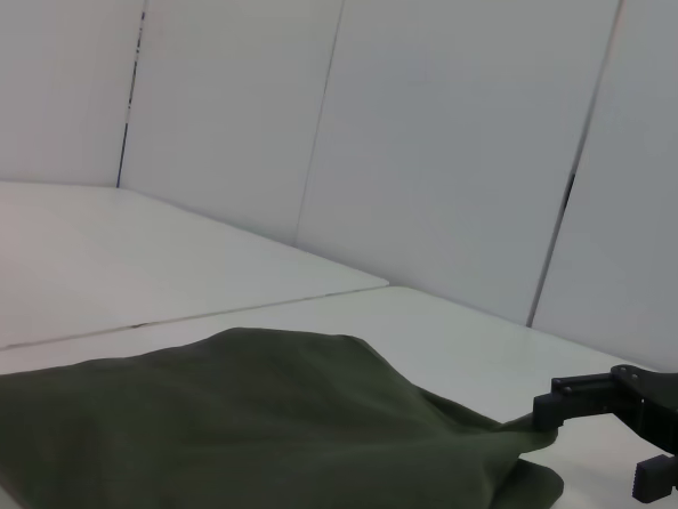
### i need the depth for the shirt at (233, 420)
42 cm

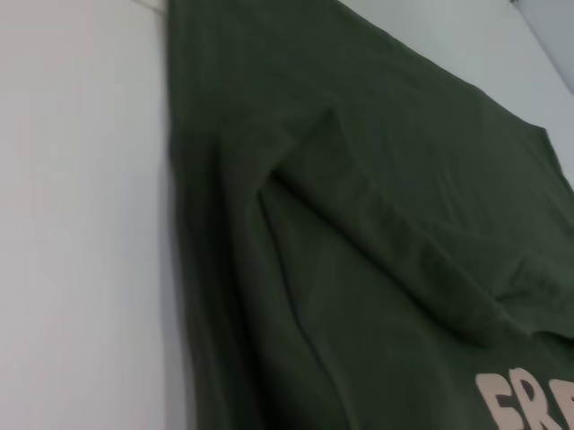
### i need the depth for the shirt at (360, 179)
32 cm

